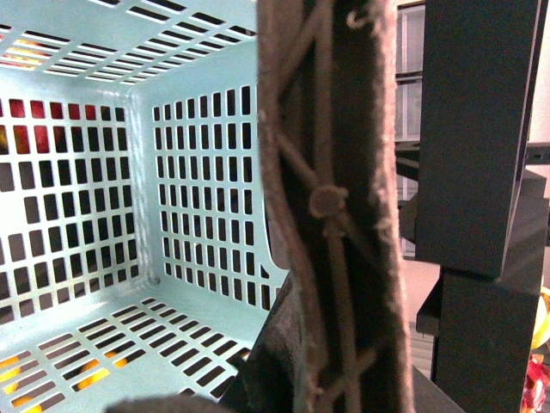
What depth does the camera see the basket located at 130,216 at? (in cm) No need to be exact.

Along the camera's viewing axis, the basket located at 130,216 is 35 cm out.

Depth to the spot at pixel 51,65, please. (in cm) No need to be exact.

The spot at pixel 51,65 lies at roughly 26 cm from the camera.

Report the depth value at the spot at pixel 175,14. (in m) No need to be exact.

The range from the camera to the spot at pixel 175,14 is 0.19 m.

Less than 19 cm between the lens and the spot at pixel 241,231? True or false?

false

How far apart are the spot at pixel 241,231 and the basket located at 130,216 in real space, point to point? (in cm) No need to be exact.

The 3D distance between the spot at pixel 241,231 and the basket located at 130,216 comes to 13 cm.

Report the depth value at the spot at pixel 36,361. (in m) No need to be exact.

The camera sees the spot at pixel 36,361 at a depth of 0.27 m.

